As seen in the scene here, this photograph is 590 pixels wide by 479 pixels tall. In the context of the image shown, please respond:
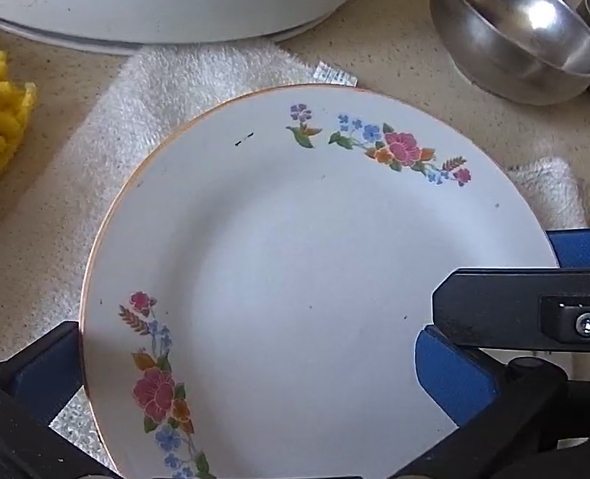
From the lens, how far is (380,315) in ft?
0.588

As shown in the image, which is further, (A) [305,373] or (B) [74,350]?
(A) [305,373]

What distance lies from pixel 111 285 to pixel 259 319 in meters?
0.047

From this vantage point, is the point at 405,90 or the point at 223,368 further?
the point at 405,90

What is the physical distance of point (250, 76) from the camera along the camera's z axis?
24.1 cm

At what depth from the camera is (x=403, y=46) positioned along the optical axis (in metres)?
0.306

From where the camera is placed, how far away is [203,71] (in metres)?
0.238

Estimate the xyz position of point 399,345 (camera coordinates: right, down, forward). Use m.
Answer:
(0.035, 0.036, 0.177)

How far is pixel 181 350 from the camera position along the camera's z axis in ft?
0.493

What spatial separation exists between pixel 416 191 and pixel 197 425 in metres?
0.110

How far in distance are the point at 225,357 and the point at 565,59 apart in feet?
0.919

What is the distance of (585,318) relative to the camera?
10.3 centimetres

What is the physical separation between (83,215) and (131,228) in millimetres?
48

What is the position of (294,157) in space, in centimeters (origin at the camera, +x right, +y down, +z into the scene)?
(0.0, -2.7, 17.6)

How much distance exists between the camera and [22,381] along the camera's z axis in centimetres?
9.7

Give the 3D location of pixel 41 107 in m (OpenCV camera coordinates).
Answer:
(-0.107, -0.055, 0.207)

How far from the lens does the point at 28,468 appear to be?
62 millimetres

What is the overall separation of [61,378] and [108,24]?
16.0 cm

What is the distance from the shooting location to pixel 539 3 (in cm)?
31.2

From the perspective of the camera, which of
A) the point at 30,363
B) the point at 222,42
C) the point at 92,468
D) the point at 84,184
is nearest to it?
the point at 92,468

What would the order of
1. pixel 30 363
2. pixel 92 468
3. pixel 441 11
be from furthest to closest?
pixel 441 11 > pixel 30 363 > pixel 92 468

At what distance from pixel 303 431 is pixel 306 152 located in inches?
3.54

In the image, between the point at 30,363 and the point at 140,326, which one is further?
the point at 140,326
